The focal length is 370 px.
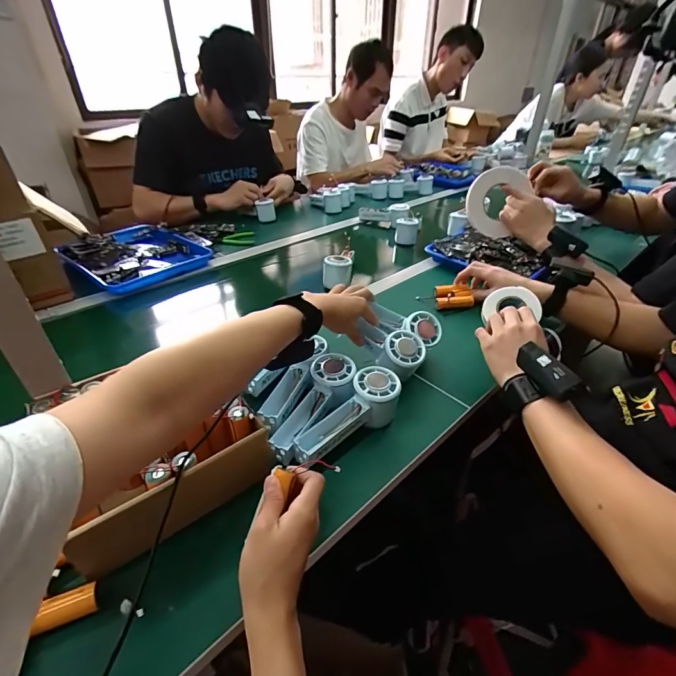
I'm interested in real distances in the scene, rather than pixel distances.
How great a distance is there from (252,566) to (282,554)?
2.4cm

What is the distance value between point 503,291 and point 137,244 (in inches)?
33.90

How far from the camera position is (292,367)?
49.7cm

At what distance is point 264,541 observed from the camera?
29.5cm

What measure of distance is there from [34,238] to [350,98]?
122.7 cm

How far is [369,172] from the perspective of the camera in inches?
56.48

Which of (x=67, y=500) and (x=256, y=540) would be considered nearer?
(x=67, y=500)

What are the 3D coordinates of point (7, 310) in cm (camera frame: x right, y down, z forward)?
(-32.4, -2.7, 36.3)

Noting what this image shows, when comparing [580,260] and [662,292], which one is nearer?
[662,292]

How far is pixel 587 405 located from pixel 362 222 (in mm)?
783

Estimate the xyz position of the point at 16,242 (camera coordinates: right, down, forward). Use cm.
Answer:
(-54.2, -16.2, 62.5)

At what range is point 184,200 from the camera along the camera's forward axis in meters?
1.08

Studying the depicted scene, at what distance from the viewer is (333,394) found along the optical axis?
0.46m

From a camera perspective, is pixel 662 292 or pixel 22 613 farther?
pixel 662 292

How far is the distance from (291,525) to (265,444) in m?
0.10

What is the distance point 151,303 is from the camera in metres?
0.77

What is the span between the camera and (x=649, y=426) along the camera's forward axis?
0.46 meters

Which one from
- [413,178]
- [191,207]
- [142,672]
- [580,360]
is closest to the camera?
[142,672]

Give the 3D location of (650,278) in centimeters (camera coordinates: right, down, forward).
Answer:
(54.2, -10.3, 64.2)

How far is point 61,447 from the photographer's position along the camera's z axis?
202 millimetres

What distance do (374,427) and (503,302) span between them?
0.28 metres

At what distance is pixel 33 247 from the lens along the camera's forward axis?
0.64 m

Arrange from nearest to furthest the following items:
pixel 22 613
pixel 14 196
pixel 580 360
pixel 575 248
pixel 22 613 < pixel 14 196 < pixel 575 248 < pixel 580 360
